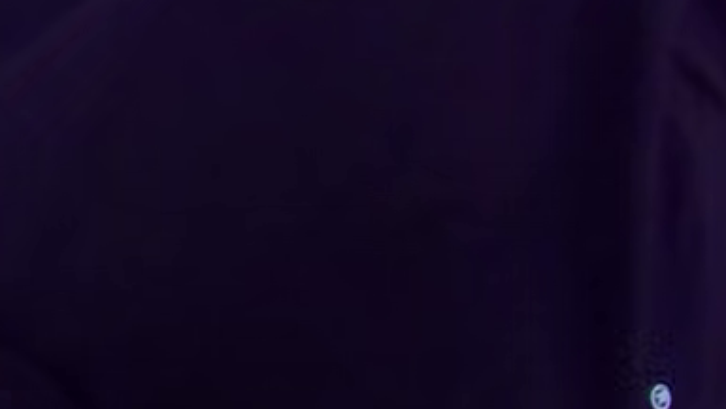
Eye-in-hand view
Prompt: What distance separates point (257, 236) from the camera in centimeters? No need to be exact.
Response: about 15 centimeters

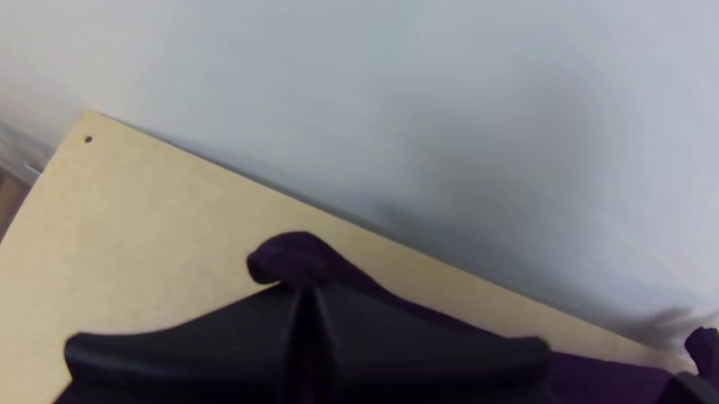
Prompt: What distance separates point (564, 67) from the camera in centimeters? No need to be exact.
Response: about 13 centimeters

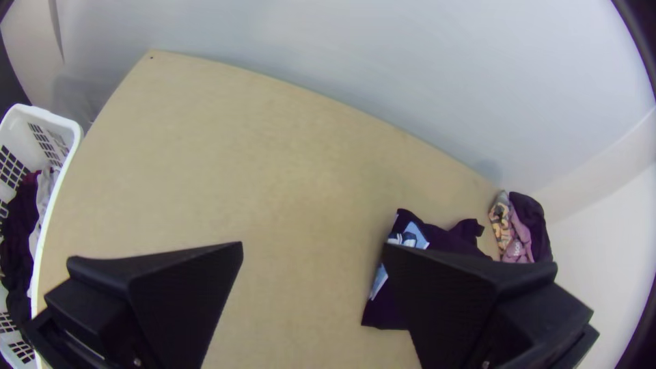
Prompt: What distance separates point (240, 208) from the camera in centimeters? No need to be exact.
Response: about 32 centimeters

